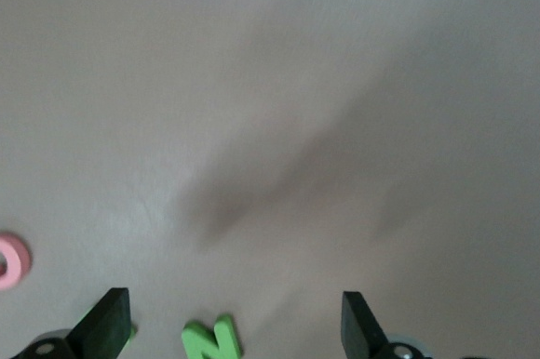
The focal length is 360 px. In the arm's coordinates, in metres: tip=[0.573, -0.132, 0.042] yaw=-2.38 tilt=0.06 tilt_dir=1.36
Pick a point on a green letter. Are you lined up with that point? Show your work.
Green letter: at (212, 346)
Going straight down, the gripper lands at: (245, 268)
Gap right in the image ~ -0.020 m
Gap up in the image ~ -0.046 m
Image right, in the arm's axes = (cos(yaw), sin(yaw)) = (cos(-2.38), sin(-2.38)) = (-0.724, -0.690)
Image up, in the arm's axes = (-sin(yaw), cos(yaw)) = (0.690, -0.724)
Move = gap right * image right + gap up * image up = -0.020 * (-0.724, -0.690) + (-0.046) * (0.690, -0.724) = (-0.017, 0.047) m
New position = tip + move = (0.573, -0.132) + (-0.017, 0.047) = (0.556, -0.085) m
Length of the move = sqrt((-0.017)**2 + 0.047**2) = 0.050 m
Lined up (within 0.02 m)? 0.050 >= 0.02, so no
